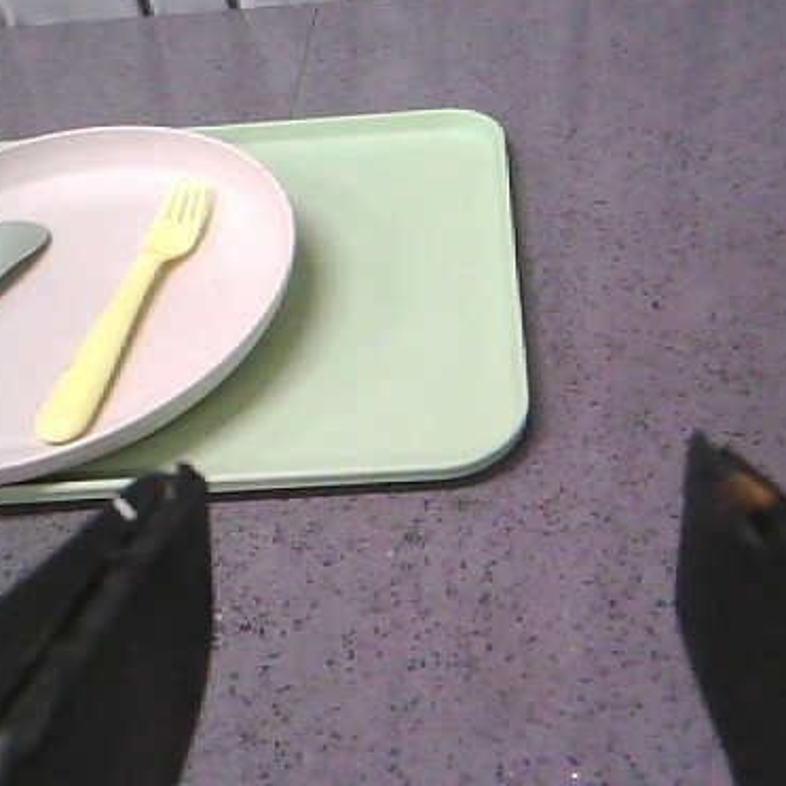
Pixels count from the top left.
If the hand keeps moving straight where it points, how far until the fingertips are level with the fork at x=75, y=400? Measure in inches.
approximately 11.2 in
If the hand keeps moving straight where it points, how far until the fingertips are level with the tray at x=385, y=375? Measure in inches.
approximately 11.3 in
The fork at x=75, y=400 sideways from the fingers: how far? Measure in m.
left by 0.147 m
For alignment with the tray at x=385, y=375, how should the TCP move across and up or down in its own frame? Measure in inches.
left by 0.7 in, down by 5.0 in
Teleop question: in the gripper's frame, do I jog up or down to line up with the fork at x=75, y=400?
down
